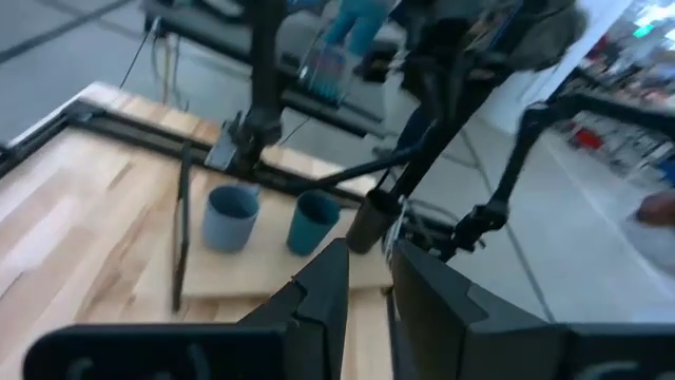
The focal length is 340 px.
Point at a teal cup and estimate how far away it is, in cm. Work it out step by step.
Pixel: (317, 209)
Edges: (305, 256), (322, 194)
Span in the image = sqrt((322 - 305)^2 + (256 - 194)^2) = 64 px
Real span ≈ 11.9 cm
Distance from the camera = focal length * real span / span in the image = 340 * 11.9 / 64 = 63.2 cm
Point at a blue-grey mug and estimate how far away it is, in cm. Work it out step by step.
Pixel: (233, 204)
Edges: (223, 251), (237, 184)
Span in the image = sqrt((237 - 223)^2 + (251 - 184)^2) = 68 px
Real span ≈ 11.5 cm
Distance from the camera = focal length * real span / span in the image = 340 * 11.5 / 68 = 57.5 cm
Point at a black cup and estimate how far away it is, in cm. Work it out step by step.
Pixel: (373, 220)
Edges: (357, 252), (389, 193)
Span in the image = sqrt((389 - 357)^2 + (252 - 193)^2) = 67 px
Real span ≈ 13.8 cm
Distance from the camera = focal length * real span / span in the image = 340 * 13.8 / 67 = 70.0 cm
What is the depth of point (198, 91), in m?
2.468
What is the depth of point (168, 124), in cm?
82.3
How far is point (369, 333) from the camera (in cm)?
63.3
